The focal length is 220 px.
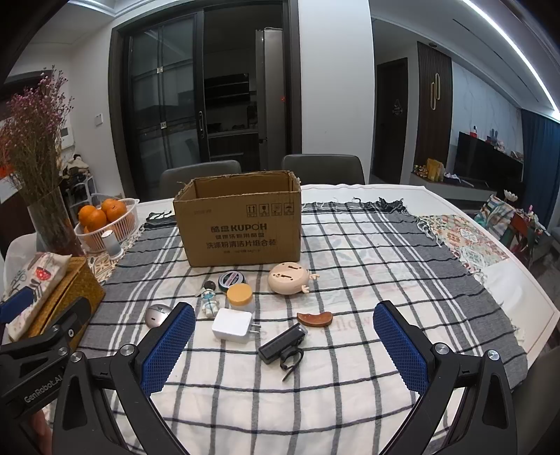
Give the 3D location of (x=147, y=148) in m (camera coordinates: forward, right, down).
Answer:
(1.442, -1.146, -0.783)

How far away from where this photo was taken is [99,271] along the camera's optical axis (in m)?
0.41

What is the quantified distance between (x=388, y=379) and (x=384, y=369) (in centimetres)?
1.6

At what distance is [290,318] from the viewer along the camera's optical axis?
31.9cm

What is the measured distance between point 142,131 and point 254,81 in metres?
2.31

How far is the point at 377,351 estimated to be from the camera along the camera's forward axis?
0.847 ft

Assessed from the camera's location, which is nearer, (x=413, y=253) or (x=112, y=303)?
(x=112, y=303)

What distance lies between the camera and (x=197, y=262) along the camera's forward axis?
412 millimetres

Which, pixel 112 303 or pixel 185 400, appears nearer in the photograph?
pixel 185 400

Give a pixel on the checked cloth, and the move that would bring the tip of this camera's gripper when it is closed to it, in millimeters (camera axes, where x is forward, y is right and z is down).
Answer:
[368, 266], offset (285, 171, 15)

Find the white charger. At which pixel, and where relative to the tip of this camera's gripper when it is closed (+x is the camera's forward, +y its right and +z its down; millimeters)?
[232, 327], offset (151, -73, 85)

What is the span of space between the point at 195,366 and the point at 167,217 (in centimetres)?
52.8

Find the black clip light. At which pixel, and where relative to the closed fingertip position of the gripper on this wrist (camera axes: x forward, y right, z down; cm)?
(284, 345), offset (12.5, 0.0, 9.7)

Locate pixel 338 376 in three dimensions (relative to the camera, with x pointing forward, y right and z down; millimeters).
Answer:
(233, 71, 175)

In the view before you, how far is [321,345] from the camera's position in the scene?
0.28 meters

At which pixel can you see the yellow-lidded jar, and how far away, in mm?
(240, 296), 311 mm

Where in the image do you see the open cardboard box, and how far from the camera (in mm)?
(242,224), 371 mm

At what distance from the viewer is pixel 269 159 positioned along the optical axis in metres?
1.76

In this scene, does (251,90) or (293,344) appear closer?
(293,344)

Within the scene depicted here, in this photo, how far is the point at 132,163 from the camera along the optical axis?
4.843ft

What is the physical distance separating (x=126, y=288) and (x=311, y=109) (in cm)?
153.9

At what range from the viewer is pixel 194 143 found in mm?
1496
